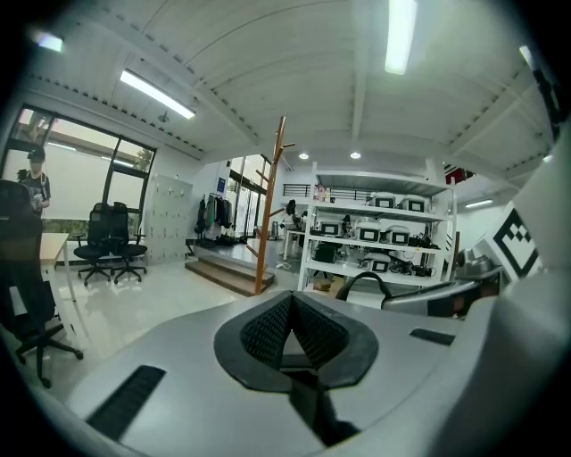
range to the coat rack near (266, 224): 0.65 metres
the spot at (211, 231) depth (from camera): 3.58 metres
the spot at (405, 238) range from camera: 1.40 metres
